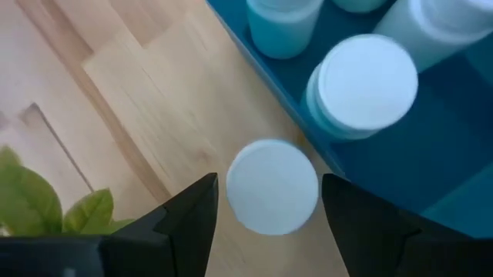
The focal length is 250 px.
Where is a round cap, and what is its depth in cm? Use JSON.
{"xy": [234, 188], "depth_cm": 9.6}
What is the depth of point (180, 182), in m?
0.168
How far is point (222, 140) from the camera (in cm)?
16.7
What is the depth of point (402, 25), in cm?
11.7
